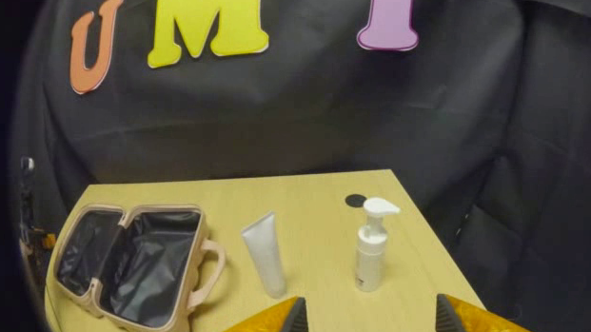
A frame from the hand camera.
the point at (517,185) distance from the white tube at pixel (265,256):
0.830 m
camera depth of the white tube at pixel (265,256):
0.445 m
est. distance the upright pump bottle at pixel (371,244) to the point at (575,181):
0.657 m
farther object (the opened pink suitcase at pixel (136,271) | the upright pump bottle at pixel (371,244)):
the opened pink suitcase
